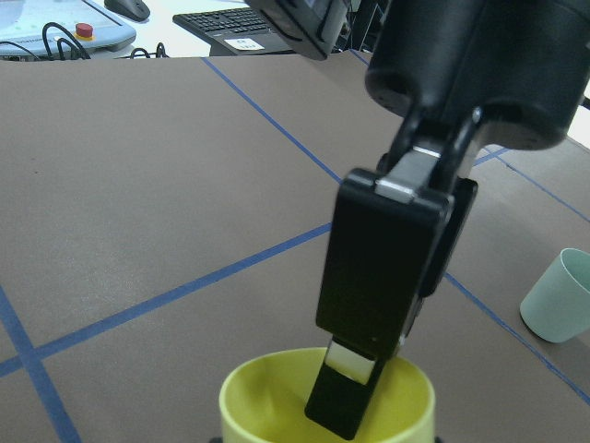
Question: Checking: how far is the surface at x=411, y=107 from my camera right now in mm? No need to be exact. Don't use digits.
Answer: one hundred forty-one millimetres

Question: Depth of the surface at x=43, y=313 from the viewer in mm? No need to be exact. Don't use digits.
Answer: three hundred sixteen millimetres

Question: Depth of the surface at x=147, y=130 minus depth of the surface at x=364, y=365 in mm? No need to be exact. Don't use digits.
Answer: three hundred seventy-four millimetres

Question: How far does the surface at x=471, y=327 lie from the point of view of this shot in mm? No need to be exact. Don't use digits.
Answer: four hundred fifty millimetres

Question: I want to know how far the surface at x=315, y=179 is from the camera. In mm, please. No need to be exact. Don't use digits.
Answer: five hundred sixty-one millimetres

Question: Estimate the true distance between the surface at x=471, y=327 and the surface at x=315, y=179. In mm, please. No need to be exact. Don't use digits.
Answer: two hundred fifty-five millimetres

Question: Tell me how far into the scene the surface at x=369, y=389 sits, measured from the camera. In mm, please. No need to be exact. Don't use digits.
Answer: one hundred forty-eight millimetres

